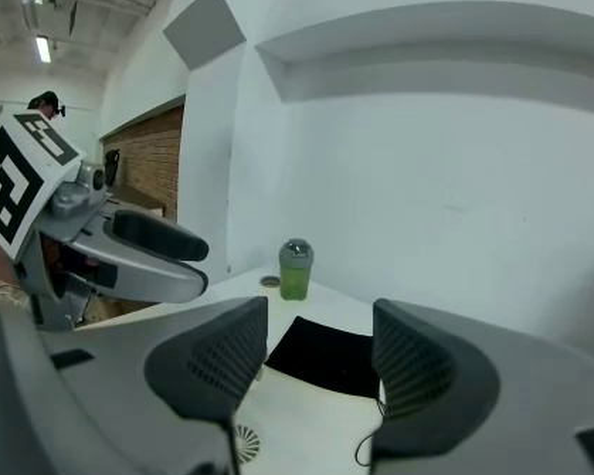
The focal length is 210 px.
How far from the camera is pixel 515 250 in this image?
1.158 ft

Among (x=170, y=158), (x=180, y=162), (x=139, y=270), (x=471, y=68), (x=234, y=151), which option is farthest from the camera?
(x=170, y=158)

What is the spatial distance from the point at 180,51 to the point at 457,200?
43.04 inches

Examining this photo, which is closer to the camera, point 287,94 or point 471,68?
point 471,68

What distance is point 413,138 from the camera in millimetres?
438

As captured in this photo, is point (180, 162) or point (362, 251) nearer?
point (362, 251)

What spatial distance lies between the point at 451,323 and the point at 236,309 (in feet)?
0.302

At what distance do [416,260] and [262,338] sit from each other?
1.684ft

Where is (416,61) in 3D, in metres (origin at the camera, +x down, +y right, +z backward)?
(-0.436, 0.295, -0.372)

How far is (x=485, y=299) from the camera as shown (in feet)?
1.371

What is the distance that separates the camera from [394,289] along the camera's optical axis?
562mm

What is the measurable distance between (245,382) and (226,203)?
23.76 inches

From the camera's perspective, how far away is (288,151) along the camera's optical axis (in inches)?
26.78

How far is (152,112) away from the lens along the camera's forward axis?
4.203 ft

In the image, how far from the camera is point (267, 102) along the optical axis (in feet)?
2.000

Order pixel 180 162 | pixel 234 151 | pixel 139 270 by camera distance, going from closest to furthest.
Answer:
pixel 139 270
pixel 234 151
pixel 180 162

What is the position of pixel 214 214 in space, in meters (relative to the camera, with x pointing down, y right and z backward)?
(-0.069, -0.271, -0.691)

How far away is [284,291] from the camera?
0.561m

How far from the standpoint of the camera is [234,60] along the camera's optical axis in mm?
519

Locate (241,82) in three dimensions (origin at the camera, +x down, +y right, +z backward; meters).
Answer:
(-0.443, -0.176, -0.523)

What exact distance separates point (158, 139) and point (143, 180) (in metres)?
0.514

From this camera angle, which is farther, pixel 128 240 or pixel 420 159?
pixel 420 159

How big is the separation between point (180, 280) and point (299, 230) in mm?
585
